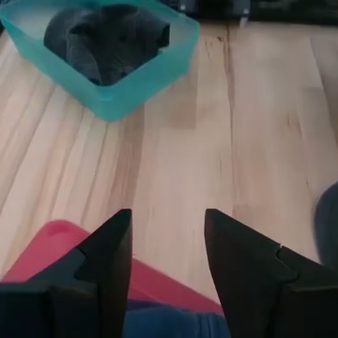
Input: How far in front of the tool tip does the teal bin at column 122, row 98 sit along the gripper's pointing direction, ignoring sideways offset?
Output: It's 31 centimetres.
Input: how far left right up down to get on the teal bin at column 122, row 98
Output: Just 4 centimetres left and 1 centimetre up.
